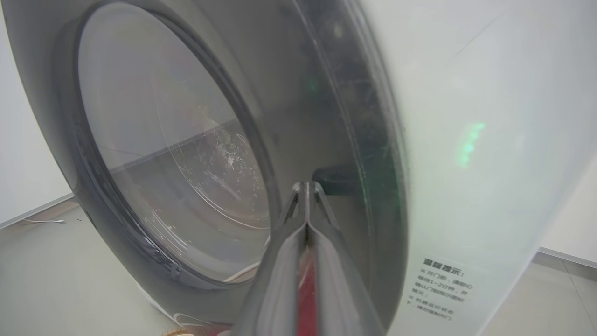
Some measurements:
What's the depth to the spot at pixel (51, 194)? Its depth is about 79.1 cm.
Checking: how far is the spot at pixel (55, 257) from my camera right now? It's 62.9 cm away.
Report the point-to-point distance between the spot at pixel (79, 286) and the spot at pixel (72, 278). It's about 4.6 cm.
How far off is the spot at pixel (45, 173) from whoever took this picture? The depth is 74.7 cm.
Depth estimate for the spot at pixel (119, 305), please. The spot at pixel (119, 305) sits about 52.9 cm away.
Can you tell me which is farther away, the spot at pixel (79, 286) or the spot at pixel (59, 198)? The spot at pixel (59, 198).
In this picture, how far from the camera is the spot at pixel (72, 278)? Close to 58.1 cm.
